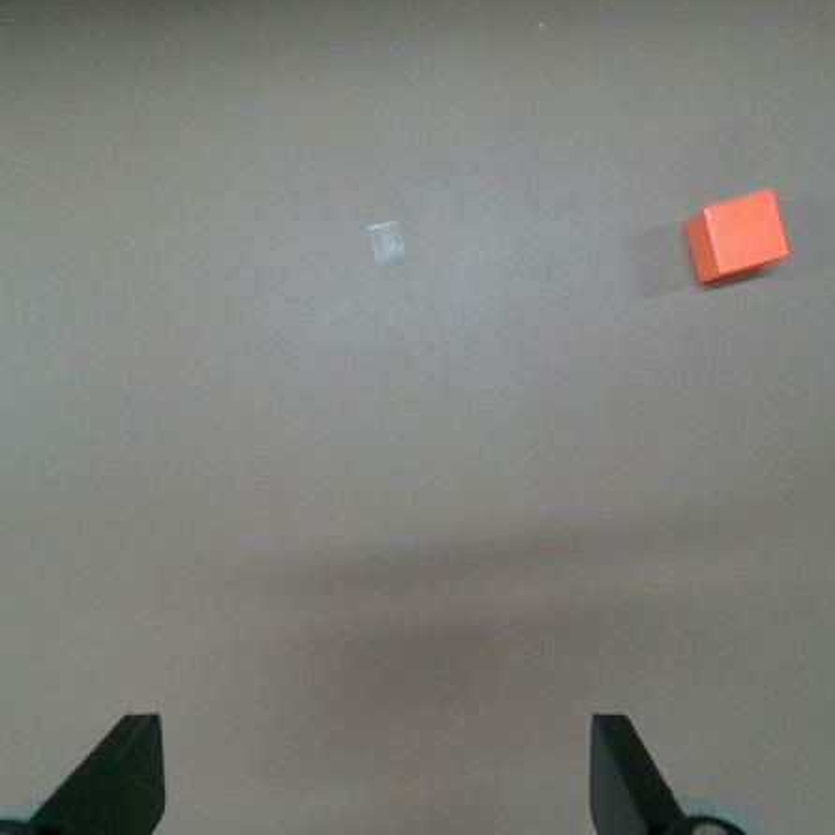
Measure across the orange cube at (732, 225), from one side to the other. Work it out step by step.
Actual size ≈ 5.0 cm
Edge pixels: (725, 201), (746, 269)
Size in the image = sqrt((746 - 725)^2 + (269 - 201)^2) = 71 px
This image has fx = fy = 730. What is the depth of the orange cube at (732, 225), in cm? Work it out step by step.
Depth = focal length * actual size / size in the image = 730 * 5.0 / 71 = 51.4 cm
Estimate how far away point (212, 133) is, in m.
0.57
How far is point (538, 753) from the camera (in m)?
0.59
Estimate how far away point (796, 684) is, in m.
0.58
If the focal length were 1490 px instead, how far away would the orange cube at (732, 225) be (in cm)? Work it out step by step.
Depth = focal length * actual size / size in the image = 1490 * 5.0 / 71 = 104.9 cm
